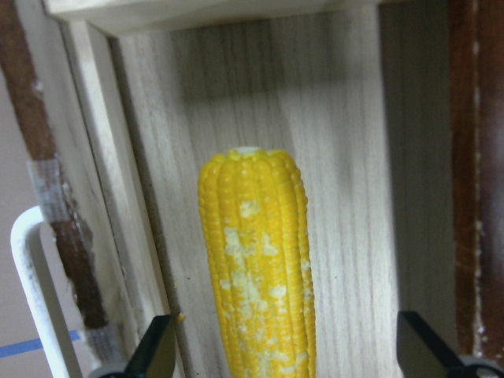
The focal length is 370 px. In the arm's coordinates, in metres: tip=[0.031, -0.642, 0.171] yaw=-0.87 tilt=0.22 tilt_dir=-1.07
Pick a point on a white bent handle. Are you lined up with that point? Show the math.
White bent handle: at (28, 255)
Spot straight below the gripper: (280, 318)
Error right in the image: about -0.106 m
Error up in the image: about 0.033 m
Image right, in the arm's axes = (cos(yaw), sin(yaw)) = (cos(-0.87), sin(-0.87)) = (0.645, -0.764)
Image up, in the arm's axes = (-sin(yaw), cos(yaw)) = (0.764, 0.645)
Move = error right * image right + error up * image up = -0.106 * (0.645, -0.764) + 0.033 * (0.764, 0.645) = (-0.043, 0.102) m
Target = tip + move = (0.031, -0.642) + (-0.043, 0.102) = (-0.012, -0.540) m
Length of the move = sqrt((-0.043)^2 + 0.102^2) = 0.111 m
Lined up (within 0.02 m)? 0.111 >= 0.02, so no
